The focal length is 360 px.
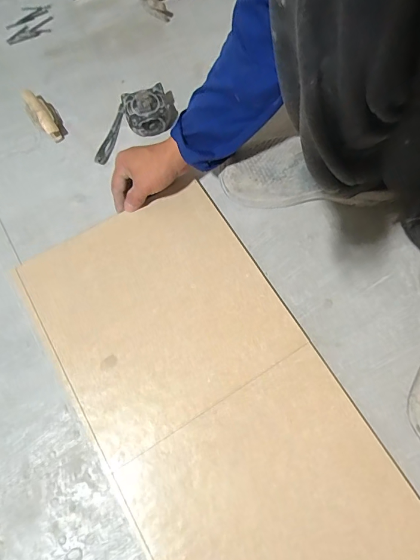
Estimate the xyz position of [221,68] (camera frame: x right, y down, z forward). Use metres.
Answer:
(0.012, -0.232, 0.394)

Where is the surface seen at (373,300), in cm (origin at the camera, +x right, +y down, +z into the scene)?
(23.0, 2.8, 50.6)

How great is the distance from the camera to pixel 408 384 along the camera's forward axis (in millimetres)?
470

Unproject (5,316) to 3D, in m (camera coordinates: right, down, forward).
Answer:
(-0.282, 0.051, 0.494)

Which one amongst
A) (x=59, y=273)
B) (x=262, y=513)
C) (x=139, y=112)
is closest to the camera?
(x=262, y=513)

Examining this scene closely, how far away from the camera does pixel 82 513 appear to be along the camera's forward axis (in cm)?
42.1

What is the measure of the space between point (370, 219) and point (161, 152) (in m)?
0.320

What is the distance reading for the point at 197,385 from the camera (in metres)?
0.458

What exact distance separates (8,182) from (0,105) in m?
0.145

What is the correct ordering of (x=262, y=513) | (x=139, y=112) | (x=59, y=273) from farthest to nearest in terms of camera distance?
1. (x=139, y=112)
2. (x=59, y=273)
3. (x=262, y=513)

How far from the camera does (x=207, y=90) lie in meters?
0.404

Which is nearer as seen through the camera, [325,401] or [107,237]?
[325,401]

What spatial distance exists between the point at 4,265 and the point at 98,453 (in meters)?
0.290

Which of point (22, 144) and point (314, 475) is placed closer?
point (314, 475)

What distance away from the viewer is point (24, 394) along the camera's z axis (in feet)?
1.512

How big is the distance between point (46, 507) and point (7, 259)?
32.5cm

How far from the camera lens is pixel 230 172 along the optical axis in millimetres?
506

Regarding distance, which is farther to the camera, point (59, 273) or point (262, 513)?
point (59, 273)

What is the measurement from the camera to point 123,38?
2.078 feet

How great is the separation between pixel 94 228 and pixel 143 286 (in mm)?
112

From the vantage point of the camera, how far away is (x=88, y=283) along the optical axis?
1.621ft

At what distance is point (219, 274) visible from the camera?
0.499 m

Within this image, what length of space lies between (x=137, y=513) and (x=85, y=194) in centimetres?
43.5
